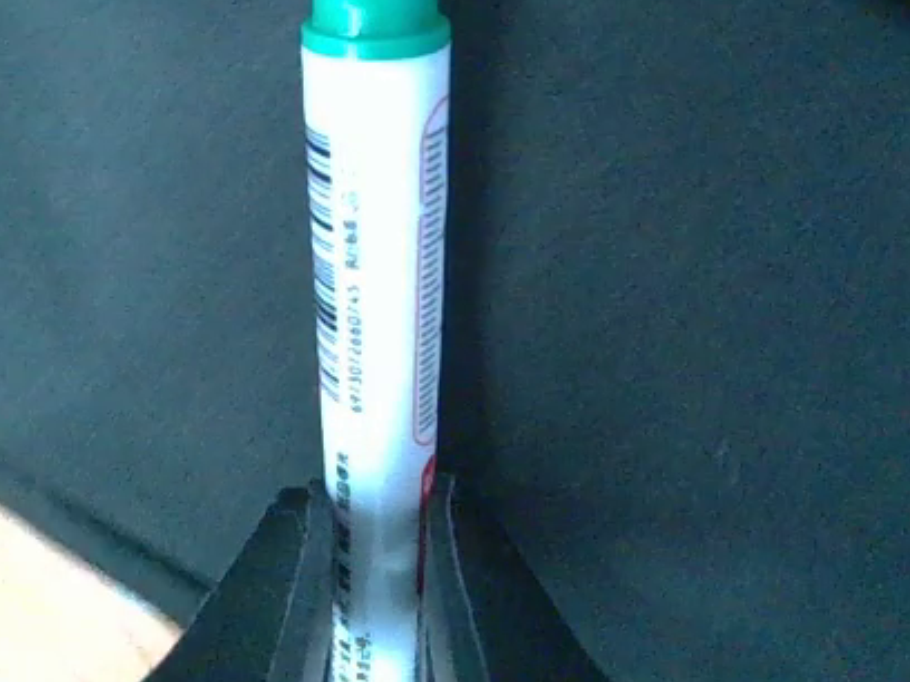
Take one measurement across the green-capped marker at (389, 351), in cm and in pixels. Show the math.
Physical span ≈ 1.1 cm
Edges: (317, 351), (440, 351)
Apparent span = 440 − 317 = 123 px
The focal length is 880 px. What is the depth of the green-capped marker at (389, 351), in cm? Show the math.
Depth = focal length × physical span / apparent span = 880 × 1.1 / 123 = 7.9 cm
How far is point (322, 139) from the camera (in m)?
0.073
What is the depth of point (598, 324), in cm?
9.5
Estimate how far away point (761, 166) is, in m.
0.087
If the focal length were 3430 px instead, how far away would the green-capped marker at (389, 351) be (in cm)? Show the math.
Depth = focal length × physical span / apparent span = 3430 × 1.1 / 123 = 30.7 cm
